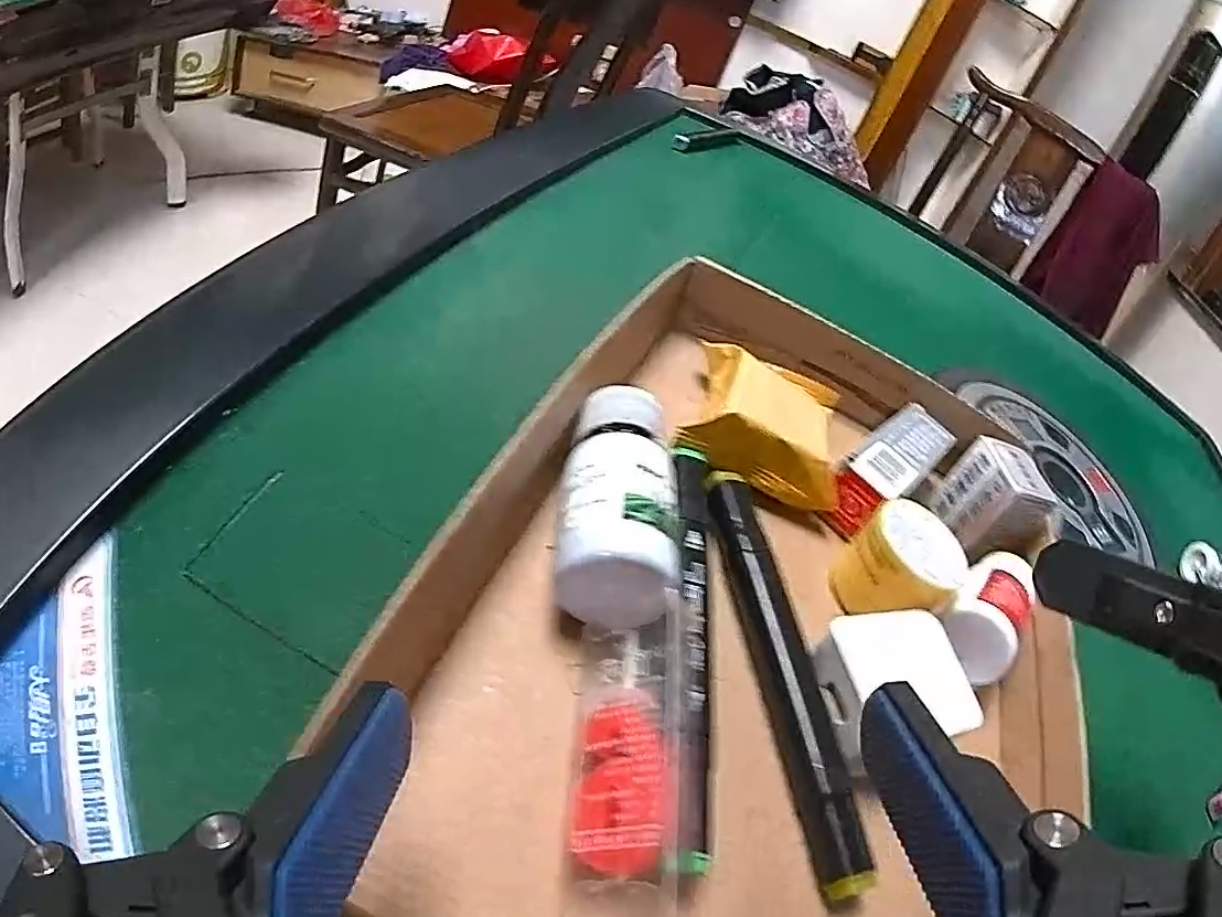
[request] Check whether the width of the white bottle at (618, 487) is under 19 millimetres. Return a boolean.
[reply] false
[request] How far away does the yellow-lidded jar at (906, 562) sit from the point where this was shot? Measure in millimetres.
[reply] It's roughly 209 millimetres from the lens.
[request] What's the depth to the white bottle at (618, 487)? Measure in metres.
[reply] Around 0.188 metres.
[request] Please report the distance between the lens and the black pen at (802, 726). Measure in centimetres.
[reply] Somewhere near 17.9 centimetres.
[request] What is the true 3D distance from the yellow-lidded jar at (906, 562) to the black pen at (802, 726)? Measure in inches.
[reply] I'd say 2.6 inches.
